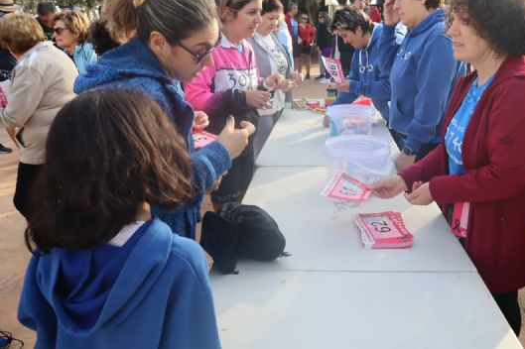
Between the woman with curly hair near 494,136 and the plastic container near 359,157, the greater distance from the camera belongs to the plastic container.
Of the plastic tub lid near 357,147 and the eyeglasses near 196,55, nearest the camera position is the eyeglasses.
